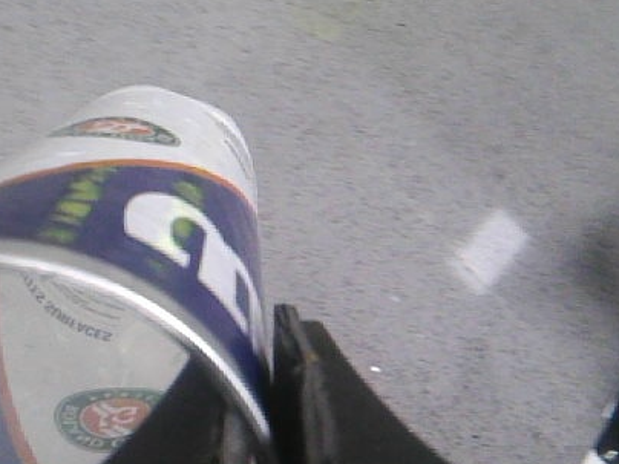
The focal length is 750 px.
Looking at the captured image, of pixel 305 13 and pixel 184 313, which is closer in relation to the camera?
pixel 184 313

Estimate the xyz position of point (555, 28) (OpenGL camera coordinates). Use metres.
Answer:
(0.199, 0.166, -0.627)

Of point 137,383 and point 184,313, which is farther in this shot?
point 137,383

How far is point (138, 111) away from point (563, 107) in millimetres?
481

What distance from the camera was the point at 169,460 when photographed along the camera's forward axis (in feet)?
0.245

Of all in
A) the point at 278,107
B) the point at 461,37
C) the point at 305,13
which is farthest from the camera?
the point at 461,37

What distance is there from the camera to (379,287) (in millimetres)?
436

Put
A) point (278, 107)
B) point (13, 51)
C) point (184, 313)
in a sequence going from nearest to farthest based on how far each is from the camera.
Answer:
point (184, 313) < point (13, 51) < point (278, 107)

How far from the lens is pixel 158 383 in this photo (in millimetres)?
169

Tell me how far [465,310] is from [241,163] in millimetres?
294

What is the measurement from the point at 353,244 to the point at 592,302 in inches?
6.79

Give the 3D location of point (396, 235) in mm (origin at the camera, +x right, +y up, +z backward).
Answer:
(52, -2, -459)

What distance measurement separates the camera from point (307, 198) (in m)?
0.441

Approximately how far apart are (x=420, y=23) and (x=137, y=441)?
0.517m

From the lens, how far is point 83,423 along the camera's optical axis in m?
0.158

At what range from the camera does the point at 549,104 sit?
22.79 inches

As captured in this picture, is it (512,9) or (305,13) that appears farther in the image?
(512,9)

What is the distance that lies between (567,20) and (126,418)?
0.579m

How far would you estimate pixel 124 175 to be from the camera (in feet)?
0.392

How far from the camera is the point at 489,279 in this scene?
0.476 m

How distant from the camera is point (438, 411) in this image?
1.373ft

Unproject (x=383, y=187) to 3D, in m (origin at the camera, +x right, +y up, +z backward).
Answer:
(0.046, 0.028, -0.471)

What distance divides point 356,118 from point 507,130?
4.93 inches
